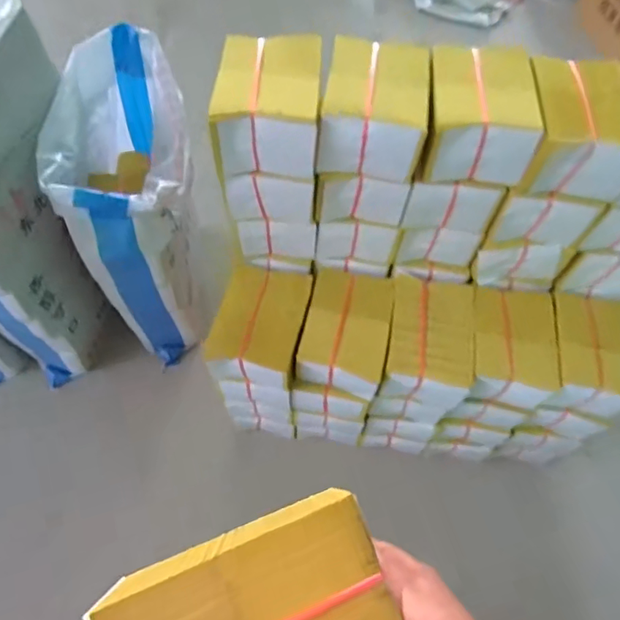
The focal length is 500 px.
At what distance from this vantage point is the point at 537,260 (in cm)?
98.0

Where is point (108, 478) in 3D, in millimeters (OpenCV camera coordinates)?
(-516, 432, 1288)

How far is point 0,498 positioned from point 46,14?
68.64 inches

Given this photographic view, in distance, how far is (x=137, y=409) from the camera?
4.275ft

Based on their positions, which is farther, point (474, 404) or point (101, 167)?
point (101, 167)

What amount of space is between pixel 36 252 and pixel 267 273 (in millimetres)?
463

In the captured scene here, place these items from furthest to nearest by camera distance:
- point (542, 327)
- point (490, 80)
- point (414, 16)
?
point (414, 16), point (542, 327), point (490, 80)

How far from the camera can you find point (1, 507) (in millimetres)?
1255

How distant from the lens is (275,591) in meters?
0.409

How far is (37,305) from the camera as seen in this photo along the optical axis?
1.057 m

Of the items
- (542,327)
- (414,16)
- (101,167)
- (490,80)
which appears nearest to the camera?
(490,80)

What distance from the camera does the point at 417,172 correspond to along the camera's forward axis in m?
0.829

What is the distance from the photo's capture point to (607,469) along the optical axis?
132.6 cm

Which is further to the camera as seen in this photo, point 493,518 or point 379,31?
point 379,31

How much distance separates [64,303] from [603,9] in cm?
219.2

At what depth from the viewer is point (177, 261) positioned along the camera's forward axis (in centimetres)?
117.7

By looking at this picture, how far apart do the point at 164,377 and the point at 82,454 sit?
286 mm

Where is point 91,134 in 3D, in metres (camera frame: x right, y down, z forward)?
(-0.450, -0.361, 1.037)

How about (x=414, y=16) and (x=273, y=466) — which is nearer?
(x=273, y=466)

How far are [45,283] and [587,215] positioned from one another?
105.1 cm

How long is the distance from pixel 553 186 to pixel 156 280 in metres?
0.778

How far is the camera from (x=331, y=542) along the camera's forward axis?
0.424 meters

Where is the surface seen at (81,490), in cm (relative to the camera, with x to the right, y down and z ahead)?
(-58.2, 45.9, 128.0)
